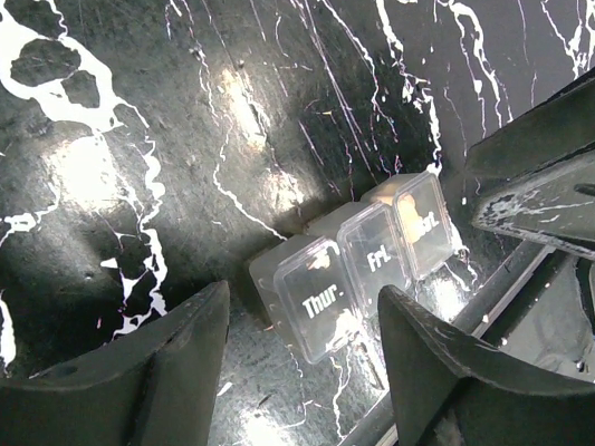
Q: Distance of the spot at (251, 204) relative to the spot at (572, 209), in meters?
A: Roughly 0.117m.
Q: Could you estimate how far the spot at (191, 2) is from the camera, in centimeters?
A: That's 13.9cm.
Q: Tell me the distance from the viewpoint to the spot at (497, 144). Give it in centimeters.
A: 19.4cm or so.
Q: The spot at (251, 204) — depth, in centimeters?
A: The spot at (251, 204) sits about 15.7cm away.
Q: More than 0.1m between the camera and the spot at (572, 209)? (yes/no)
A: Yes.
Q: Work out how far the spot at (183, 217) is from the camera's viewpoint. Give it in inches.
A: It's roughly 5.6in from the lens.
